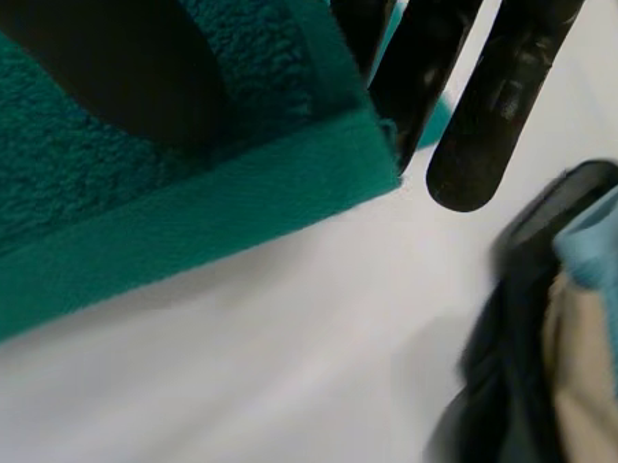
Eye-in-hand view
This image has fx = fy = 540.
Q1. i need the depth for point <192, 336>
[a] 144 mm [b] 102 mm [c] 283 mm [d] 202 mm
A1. d

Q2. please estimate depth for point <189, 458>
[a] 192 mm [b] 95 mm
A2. a

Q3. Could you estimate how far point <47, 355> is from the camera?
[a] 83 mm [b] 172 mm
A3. b

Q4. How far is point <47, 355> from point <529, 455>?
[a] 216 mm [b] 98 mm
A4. a

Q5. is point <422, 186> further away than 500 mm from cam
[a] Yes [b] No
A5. b

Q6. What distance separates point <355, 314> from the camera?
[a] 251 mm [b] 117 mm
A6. a

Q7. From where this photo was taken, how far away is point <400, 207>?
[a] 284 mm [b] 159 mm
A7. a

